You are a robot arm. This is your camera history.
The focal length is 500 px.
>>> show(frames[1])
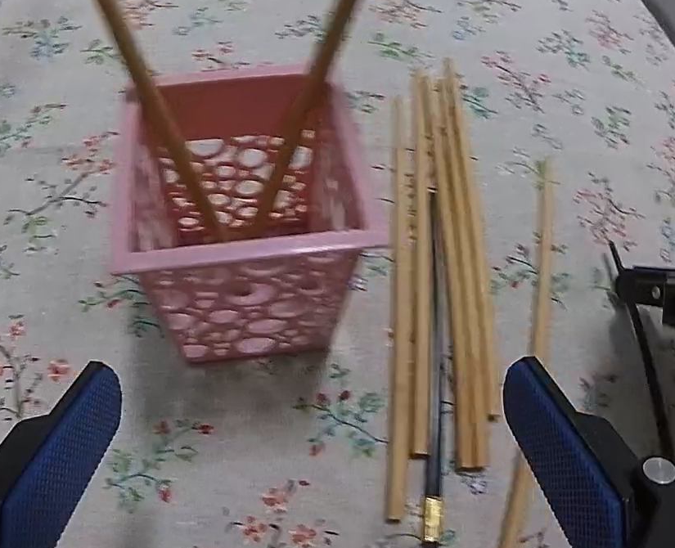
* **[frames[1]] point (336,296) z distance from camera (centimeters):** 17.5
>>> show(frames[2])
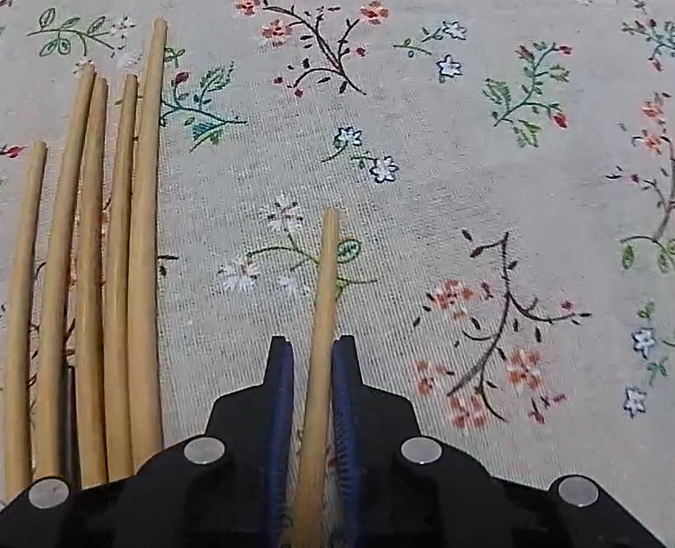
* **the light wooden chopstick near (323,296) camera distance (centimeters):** 13.2
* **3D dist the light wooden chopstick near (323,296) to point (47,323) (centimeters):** 7.6
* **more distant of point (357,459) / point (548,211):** point (548,211)
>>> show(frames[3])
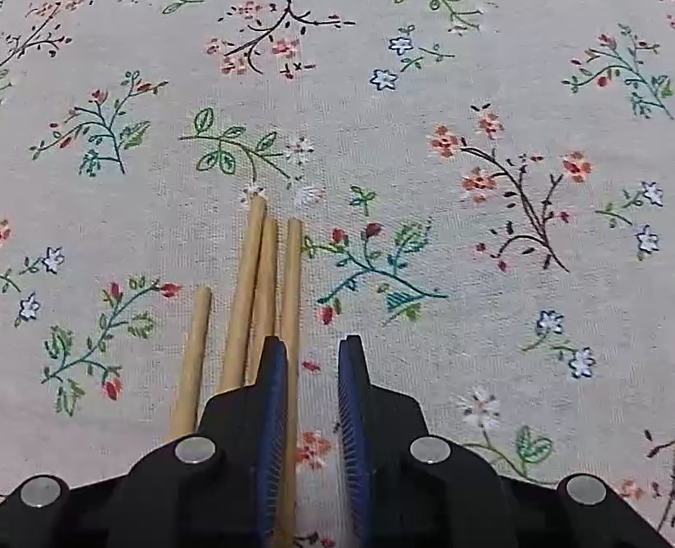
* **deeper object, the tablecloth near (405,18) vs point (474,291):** tablecloth near (405,18)
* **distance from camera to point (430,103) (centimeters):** 15.8
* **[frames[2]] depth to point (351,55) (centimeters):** 15.4
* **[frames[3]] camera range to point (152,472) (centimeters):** 7.5
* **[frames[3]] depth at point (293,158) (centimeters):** 15.4
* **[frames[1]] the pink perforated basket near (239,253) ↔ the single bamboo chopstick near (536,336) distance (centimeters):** 16.7
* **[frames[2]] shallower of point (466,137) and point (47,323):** point (47,323)
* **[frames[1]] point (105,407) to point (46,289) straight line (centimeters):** 14.6
